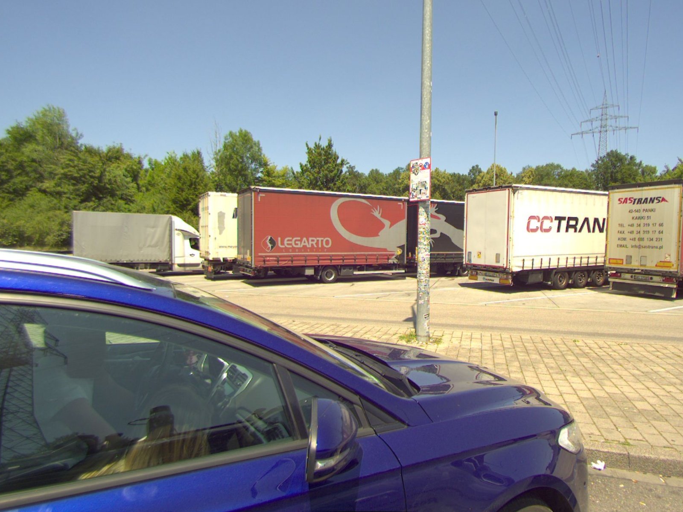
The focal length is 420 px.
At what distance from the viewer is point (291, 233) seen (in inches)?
722

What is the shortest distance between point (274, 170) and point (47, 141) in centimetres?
2156

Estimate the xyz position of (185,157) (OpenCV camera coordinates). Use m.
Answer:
(-15.70, -9.58, 43.56)

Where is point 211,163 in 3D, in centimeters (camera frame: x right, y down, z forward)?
(-1473, -1019, 4926)

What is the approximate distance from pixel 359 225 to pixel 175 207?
23.9m

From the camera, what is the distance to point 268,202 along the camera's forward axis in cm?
1784

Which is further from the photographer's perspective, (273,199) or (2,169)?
(2,169)

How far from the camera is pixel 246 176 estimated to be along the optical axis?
4115 centimetres

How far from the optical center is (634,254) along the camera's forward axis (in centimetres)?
1472

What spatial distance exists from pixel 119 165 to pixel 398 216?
3194 cm

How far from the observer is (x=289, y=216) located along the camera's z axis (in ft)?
59.9

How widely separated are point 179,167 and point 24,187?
20.5m

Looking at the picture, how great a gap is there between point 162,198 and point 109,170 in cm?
712

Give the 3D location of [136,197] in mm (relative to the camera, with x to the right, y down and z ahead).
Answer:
(-18469, -5040, 39329)

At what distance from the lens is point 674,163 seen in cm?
3650

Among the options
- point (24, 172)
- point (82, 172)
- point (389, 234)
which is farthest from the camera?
point (24, 172)

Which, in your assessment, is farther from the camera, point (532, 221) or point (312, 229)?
point (312, 229)

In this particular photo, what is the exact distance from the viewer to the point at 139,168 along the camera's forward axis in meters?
45.0

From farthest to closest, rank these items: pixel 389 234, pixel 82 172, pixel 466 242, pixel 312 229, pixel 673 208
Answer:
pixel 82 172, pixel 389 234, pixel 312 229, pixel 466 242, pixel 673 208

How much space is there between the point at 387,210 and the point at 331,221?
3119 mm

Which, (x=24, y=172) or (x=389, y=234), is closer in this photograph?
(x=389, y=234)

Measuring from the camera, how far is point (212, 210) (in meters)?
20.1

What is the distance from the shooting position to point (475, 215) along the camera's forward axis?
1691 centimetres
